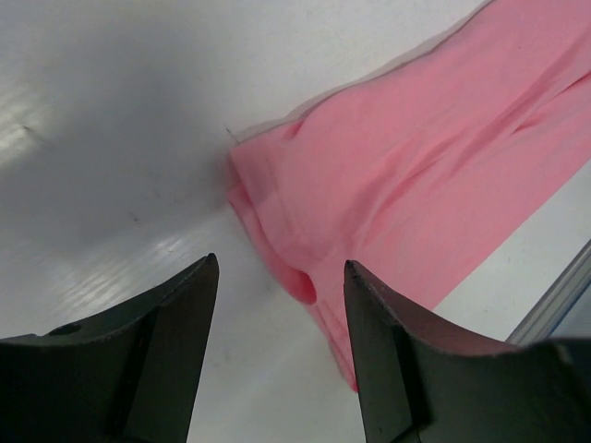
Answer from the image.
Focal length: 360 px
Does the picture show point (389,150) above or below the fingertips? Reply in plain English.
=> In the picture, point (389,150) is above the fingertips.
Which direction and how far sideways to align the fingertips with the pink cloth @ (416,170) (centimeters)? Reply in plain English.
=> Centering the tool tip on the pink cloth @ (416,170) calls for a sideways translation of 9.3 centimeters to the right.
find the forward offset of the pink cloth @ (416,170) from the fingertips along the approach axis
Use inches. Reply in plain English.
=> Measured along the approach axis, the fingertips are short of the pink cloth @ (416,170) by 4.6 inches.
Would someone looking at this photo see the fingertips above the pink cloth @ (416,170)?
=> No.
